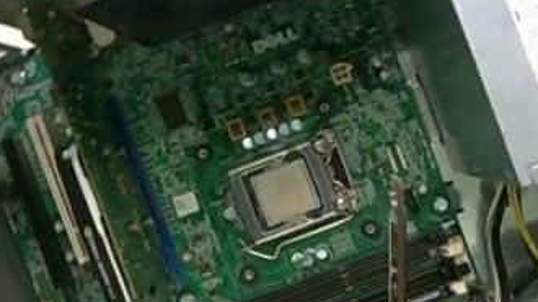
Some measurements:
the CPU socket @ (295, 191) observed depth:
36.8 centimetres.
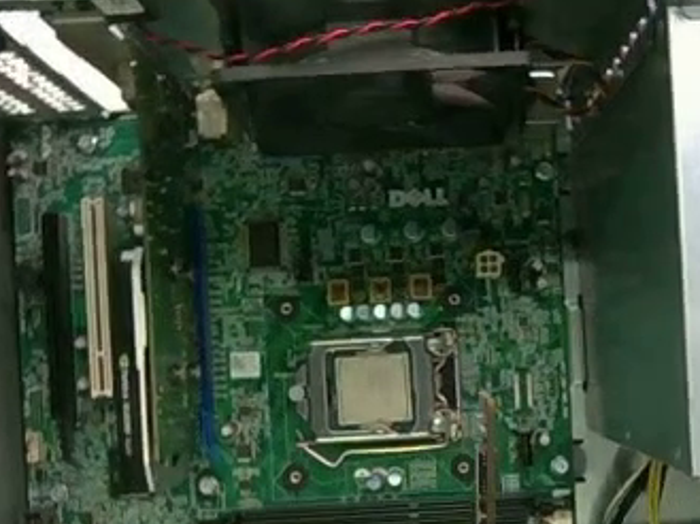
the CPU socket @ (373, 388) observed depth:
37.1 centimetres.
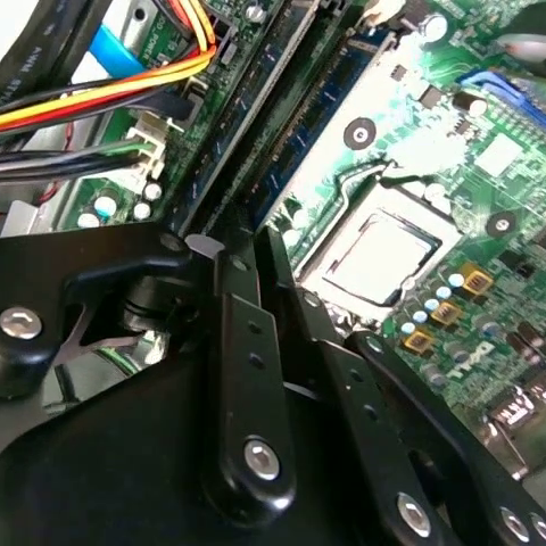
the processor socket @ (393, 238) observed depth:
17.8 centimetres.
